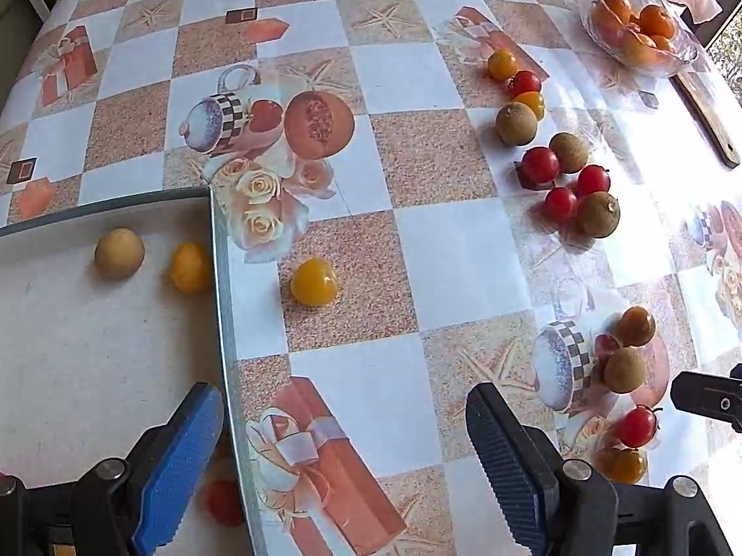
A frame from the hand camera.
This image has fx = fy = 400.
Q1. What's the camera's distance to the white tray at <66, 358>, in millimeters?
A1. The camera is 179 mm from the white tray at <66, 358>.

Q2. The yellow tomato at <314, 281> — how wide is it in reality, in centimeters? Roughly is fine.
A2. roughly 2 cm

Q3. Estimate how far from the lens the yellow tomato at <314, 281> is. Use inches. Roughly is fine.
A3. Depth: 7 in.

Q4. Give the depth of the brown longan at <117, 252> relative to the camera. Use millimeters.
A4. Around 176 mm.

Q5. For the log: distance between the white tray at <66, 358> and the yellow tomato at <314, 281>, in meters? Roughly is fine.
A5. roughly 0.14 m

